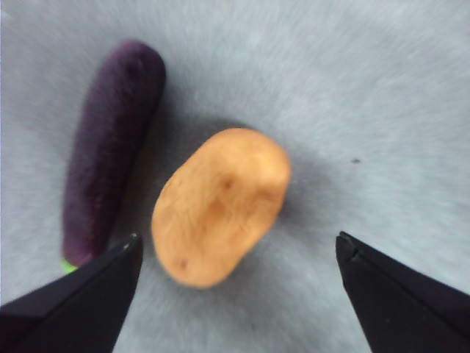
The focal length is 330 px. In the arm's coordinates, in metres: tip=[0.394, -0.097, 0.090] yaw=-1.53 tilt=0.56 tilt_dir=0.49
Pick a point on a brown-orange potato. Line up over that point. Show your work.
Brown-orange potato: pixel (219, 206)
Going straight down, the gripper lands at: (276, 237)
Error right in the picture ≈ -0.018 m
Error up in the picture ≈ 0.017 m
Picture right, in the arm's axes = (cos(yaw), sin(yaw)) = (cos(-1.53), sin(-1.53)) = (0.041, -0.999)
Picture up, in the arm's axes = (-sin(yaw), cos(yaw)) = (0.999, 0.041)
Move = error right * picture right + error up * picture up = -0.018 * (0.041, -0.999) + 0.017 * (0.999, 0.041) = (0.016, 0.019) m
Goal = tip + move = (0.394, -0.097) + (0.016, 0.019) = (0.410, -0.078) m
Length of the move = sqrt(0.016^2 + 0.019^2) = 0.025 m
Lined up to begin with (within 0.02 m)? 0.025 >= 0.02, so no
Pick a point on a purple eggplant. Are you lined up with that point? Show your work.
Purple eggplant: pixel (111, 146)
Going straight down, the gripper lands at: (276, 237)
Error right in the picture ≈ -0.097 m
Error up in the picture ≈ 0.057 m
Picture right, in the arm's axes = (cos(yaw), sin(yaw)) = (cos(-1.53), sin(-1.53)) = (0.041, -0.999)
Picture up, in the arm's axes = (-sin(yaw), cos(yaw)) = (0.999, 0.041)
Move = error right * picture right + error up * picture up = -0.097 * (0.041, -0.999) + 0.057 * (0.999, 0.041) = (0.053, 0.099) m
Goal = tip + move = (0.394, -0.097) + (0.053, 0.099) = (0.447, 0.002) m
Length of the move = sqrt(0.053^2 + 0.099^2) = 0.112 m
Lined up (within 0.02 m)? 0.112 >= 0.02, so no
